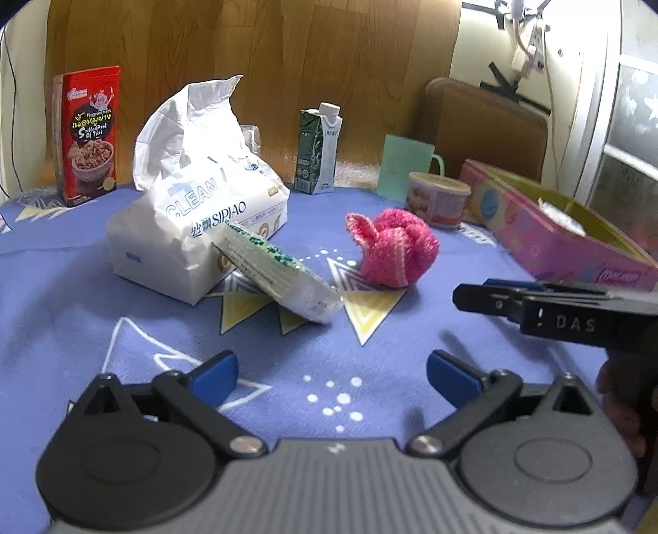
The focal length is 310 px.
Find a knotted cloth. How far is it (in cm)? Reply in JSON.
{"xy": [392, 253], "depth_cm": 20.9}
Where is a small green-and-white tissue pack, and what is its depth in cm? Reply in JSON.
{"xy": [277, 270], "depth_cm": 15.2}
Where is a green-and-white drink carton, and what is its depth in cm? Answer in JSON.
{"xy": [318, 149], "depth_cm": 39.1}
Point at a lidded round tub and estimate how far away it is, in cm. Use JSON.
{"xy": [438, 199], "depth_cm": 35.4}
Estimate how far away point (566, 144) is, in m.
0.575
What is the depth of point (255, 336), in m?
0.170
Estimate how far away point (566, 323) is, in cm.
12.3
